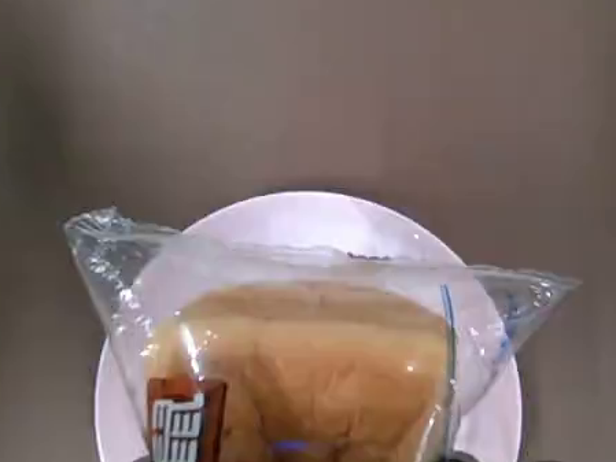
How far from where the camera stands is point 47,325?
0.268m

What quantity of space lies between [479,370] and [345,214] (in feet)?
0.291

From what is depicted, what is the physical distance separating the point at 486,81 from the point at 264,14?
0.381 feet

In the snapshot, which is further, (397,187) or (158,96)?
(158,96)

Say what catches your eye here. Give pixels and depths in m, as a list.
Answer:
- white plate (314, 222): 0.246 m

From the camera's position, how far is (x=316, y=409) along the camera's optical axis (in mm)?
124

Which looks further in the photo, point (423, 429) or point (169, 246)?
point (169, 246)

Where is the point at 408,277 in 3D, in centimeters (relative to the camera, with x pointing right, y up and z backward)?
(4.2, -1.9, -21.9)

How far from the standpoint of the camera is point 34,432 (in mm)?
263

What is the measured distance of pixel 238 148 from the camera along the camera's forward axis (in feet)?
0.868

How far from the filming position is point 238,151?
0.868ft

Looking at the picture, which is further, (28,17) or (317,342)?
(28,17)

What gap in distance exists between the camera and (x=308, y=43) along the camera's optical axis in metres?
0.266

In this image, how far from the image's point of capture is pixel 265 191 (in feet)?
0.855

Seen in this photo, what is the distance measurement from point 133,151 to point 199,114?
0.038 meters

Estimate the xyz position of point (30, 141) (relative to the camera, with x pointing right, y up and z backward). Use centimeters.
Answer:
(-14.1, 4.6, -28.0)

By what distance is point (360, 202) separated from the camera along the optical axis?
24.0cm

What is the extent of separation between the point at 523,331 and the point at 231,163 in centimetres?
15.7
